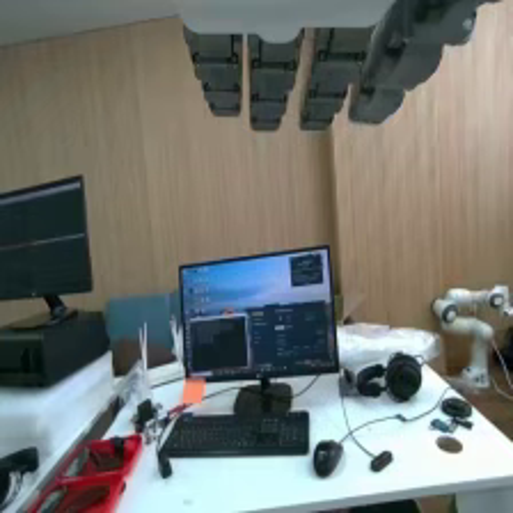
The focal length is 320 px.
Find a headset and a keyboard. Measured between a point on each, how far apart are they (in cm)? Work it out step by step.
Headset: pixel (401, 379), depth ≈ 102.0 cm
Keyboard: pixel (191, 436), depth ≈ 97.3 cm
Difference in the image plane ≈ 68.8 cm
Depth difference = 102.0 − 97.3 = 4.7 cm
Total distance = √(difference in the image plane² + depth difference²) = √(68.8² + 4.7²) = 69.0 cm
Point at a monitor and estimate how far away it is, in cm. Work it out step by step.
Location: (262, 317)
Edges: (183, 329), (334, 315)
Size in pixels = √((334 − 183)² + (329 − 315)²) = 152 px
Actual size ≈ 53.5 cm
Depth = focal length × actual size / size in pixels = 320 × 53.5 / 152 = 112.6 cm
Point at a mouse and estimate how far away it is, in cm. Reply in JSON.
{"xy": [328, 452], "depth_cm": 80.9}
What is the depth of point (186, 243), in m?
2.726
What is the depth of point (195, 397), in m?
1.089
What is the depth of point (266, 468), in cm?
83.9
